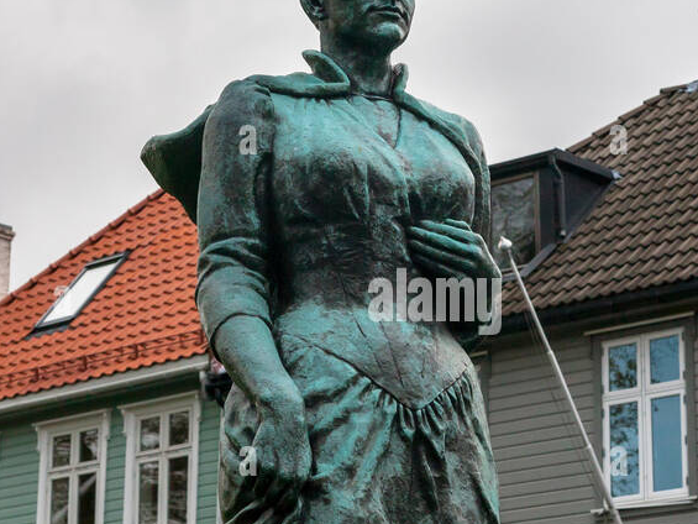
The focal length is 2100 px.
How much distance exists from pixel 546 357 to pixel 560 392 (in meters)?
0.54

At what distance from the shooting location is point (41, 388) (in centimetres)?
3194

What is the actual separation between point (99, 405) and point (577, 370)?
8.75 meters

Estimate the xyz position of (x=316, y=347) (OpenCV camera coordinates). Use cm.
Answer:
(-8, 21, 507)

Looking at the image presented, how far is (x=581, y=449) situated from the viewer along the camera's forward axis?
2561cm

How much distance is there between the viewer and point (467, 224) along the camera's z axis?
5.45 m

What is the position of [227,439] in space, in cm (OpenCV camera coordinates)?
(-29, 43, 504)

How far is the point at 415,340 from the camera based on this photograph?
513cm

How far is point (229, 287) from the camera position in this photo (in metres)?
5.10

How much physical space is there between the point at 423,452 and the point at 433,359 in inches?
10.4

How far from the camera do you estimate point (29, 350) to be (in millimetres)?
33739

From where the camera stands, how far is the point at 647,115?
98.2ft

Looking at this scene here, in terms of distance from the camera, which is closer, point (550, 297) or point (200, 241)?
point (200, 241)

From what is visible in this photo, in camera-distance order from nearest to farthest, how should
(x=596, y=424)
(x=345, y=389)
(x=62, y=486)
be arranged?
(x=345, y=389) → (x=596, y=424) → (x=62, y=486)

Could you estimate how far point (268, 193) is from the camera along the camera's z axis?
5288mm

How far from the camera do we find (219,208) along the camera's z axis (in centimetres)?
524

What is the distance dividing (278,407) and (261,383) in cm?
8

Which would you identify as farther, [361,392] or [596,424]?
[596,424]

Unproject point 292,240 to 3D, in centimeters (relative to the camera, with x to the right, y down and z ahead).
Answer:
(-14, -5, 525)

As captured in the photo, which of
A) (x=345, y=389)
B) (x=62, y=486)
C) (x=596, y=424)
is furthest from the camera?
(x=62, y=486)

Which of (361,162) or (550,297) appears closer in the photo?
(361,162)

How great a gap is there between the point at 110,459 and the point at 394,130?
26.3 m

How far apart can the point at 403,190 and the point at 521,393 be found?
21323mm
